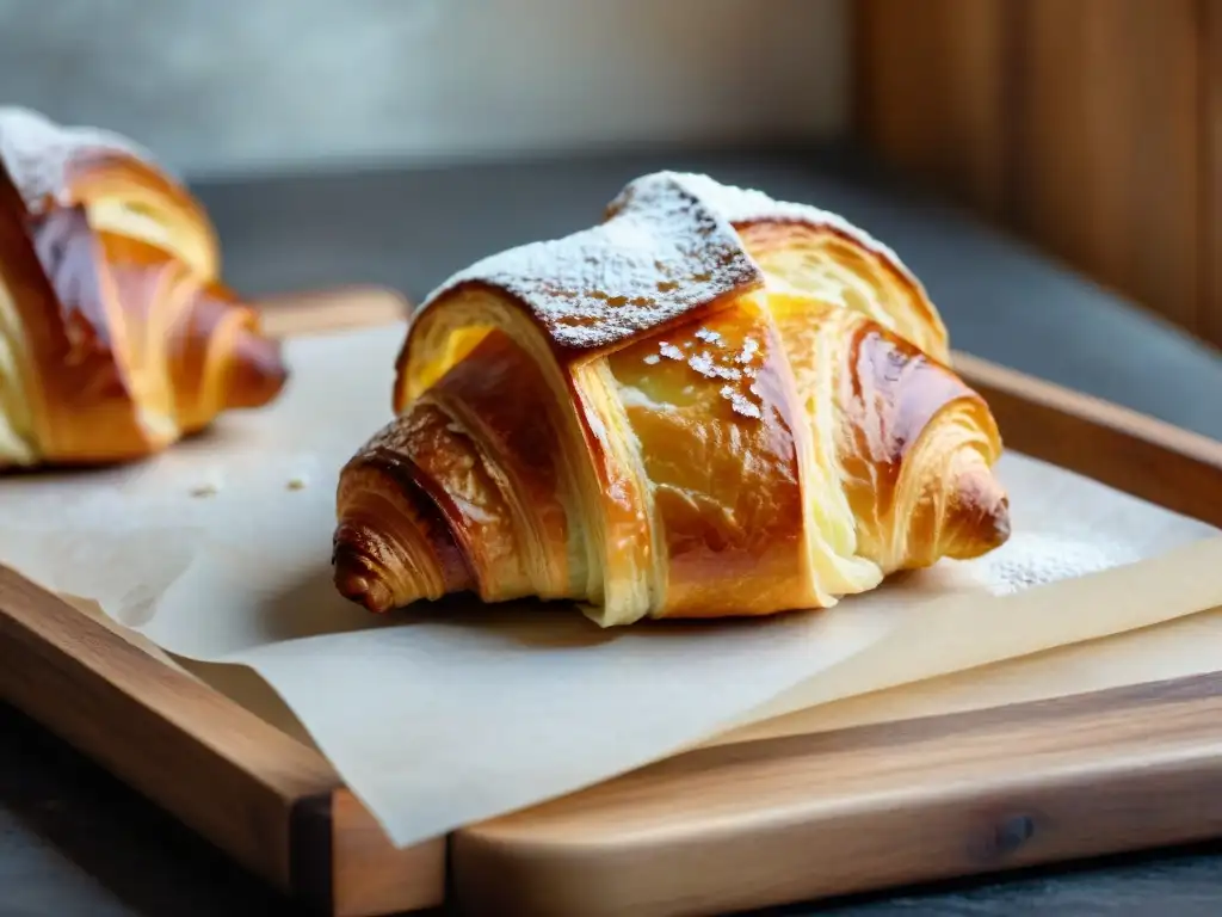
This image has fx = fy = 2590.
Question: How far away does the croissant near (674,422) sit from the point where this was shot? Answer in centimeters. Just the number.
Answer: 53.4

